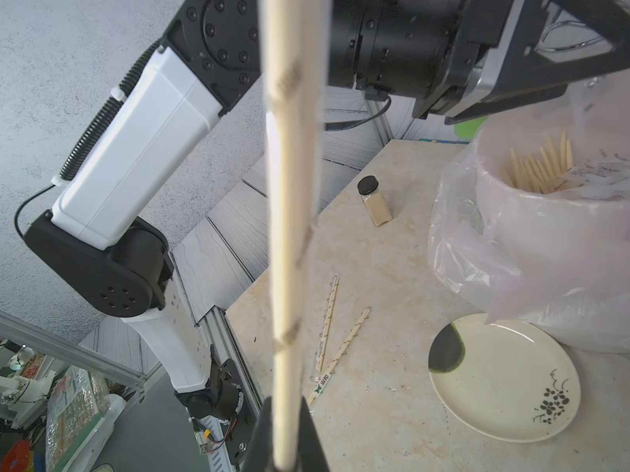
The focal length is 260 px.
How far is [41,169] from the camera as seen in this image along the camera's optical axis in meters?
0.452

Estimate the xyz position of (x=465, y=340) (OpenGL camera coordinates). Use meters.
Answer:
(0.213, -0.140, -0.399)

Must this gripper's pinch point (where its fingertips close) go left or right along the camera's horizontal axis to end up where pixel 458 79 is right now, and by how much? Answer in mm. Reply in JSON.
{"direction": "right", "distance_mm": 91}

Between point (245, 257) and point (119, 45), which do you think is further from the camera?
point (245, 257)

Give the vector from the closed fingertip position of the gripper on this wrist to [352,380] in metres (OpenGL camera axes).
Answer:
(0.070, -0.169, -0.347)

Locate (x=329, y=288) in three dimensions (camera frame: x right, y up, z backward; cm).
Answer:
(2.8, -10.9, -58.2)

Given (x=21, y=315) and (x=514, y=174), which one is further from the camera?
(x=21, y=315)

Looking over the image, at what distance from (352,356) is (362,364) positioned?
0.070 feet

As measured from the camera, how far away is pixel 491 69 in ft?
0.524

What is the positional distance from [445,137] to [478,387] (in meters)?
0.558

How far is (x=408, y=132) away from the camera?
796mm

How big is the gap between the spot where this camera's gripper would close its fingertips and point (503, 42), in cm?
19.6

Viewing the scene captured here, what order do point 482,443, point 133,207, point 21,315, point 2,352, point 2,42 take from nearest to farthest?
1. point 133,207
2. point 482,443
3. point 2,42
4. point 21,315
5. point 2,352

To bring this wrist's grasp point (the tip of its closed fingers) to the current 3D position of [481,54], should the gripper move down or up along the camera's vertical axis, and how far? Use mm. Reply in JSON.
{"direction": "up", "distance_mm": 149}

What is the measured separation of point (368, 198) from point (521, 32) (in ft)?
1.416

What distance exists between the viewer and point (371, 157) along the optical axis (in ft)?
2.841

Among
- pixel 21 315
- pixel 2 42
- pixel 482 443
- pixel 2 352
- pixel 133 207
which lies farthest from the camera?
pixel 2 352

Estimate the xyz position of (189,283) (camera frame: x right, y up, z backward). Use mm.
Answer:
(-340, -120, -673)

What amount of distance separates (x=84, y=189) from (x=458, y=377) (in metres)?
0.478

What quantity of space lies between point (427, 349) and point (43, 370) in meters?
1.260

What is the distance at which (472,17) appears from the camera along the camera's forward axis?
16.0 cm

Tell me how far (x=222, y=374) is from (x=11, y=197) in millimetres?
517

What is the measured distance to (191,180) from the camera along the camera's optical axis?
0.598m

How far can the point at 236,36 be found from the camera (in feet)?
0.570

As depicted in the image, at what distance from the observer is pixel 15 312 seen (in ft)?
1.611

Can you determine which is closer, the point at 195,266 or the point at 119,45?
the point at 119,45

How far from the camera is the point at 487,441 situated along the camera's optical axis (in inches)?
12.88
